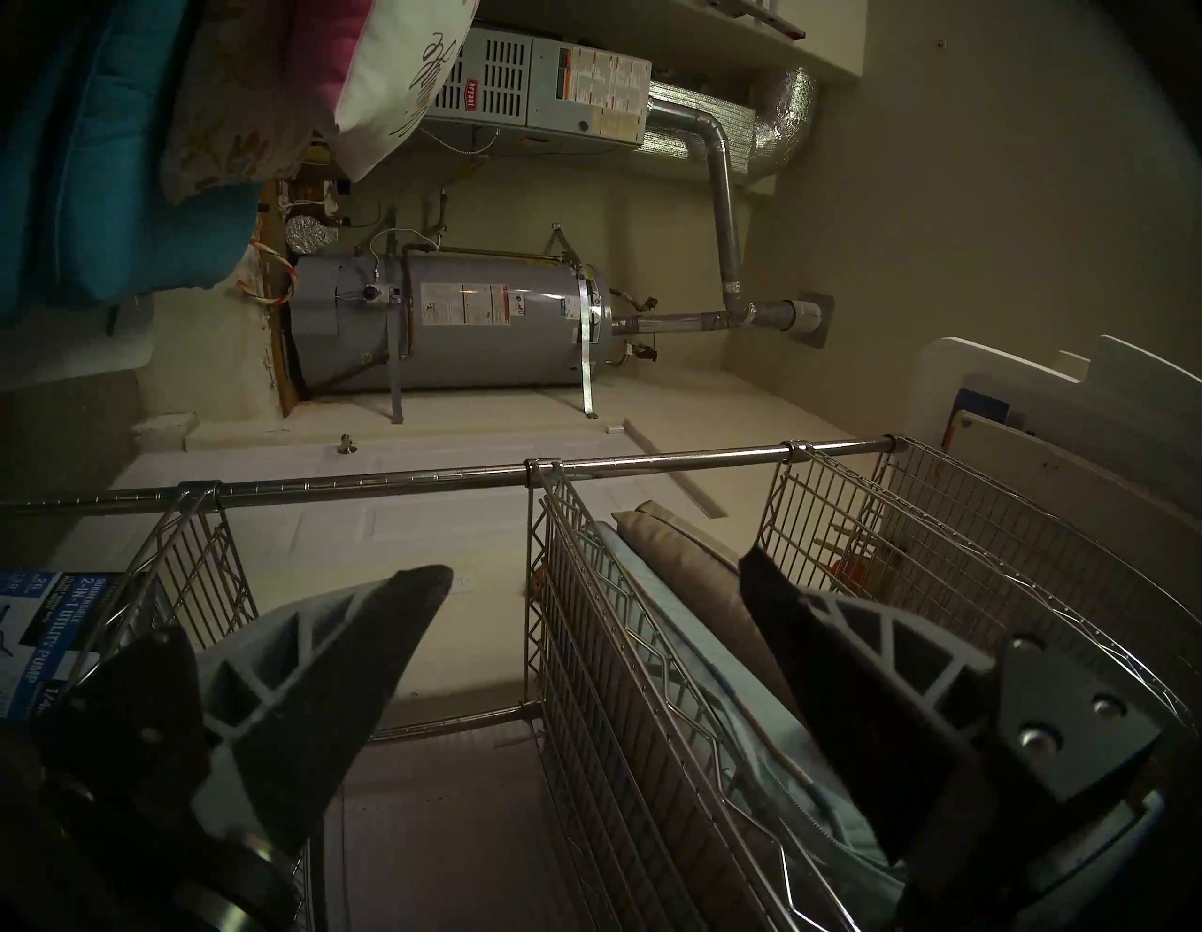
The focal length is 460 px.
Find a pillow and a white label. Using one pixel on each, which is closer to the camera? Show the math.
Pillow: at (686, 558), depth ~ 46.8 cm
White label: at (477, 306), depth ~ 196.2 cm
Depths: 46.8 < 196.2
Closer to the camera: pillow
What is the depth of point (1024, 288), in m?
1.379
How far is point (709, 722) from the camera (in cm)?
23.9
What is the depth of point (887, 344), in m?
1.992
